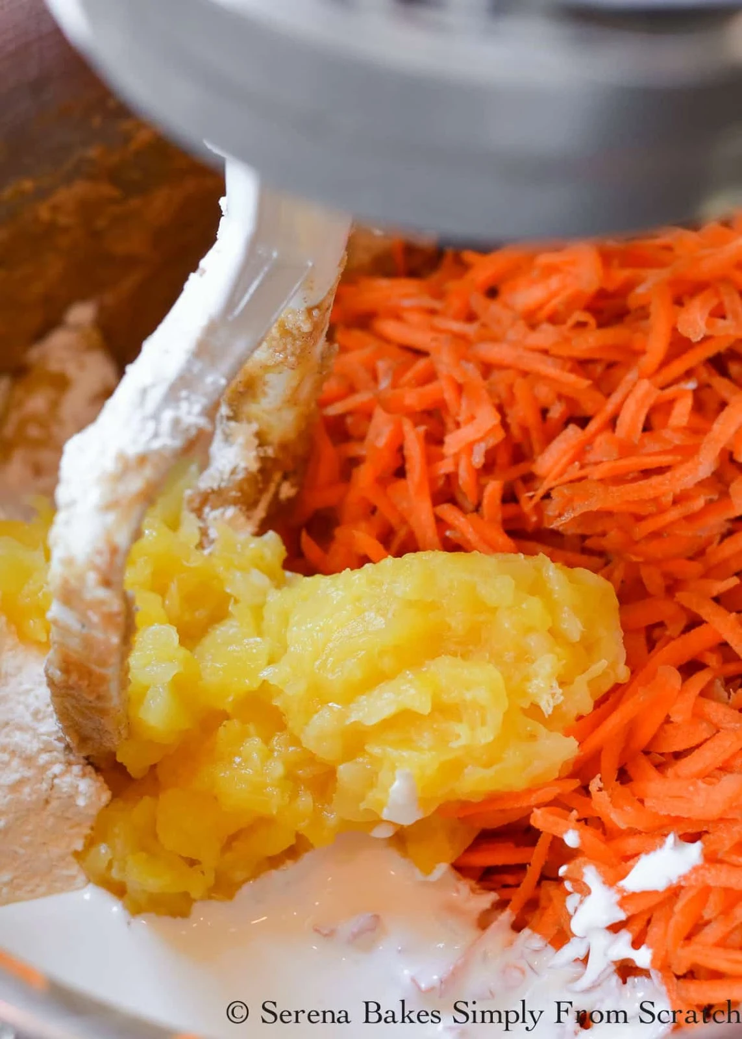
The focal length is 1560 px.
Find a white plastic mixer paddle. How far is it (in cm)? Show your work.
Pixel: (163, 429)
Edges: (55, 708), (276, 192)
Span in pixels = √((276 − 55)² + (708 − 192)²) = 561 px
Actual span ≈ 10.5 cm
Depth = focal length × actual span ÷ span in pixels = 1560 × 10.5 ÷ 561 = 29.2 cm
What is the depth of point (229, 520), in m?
0.381
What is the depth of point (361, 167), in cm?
22.3
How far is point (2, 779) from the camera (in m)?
0.342
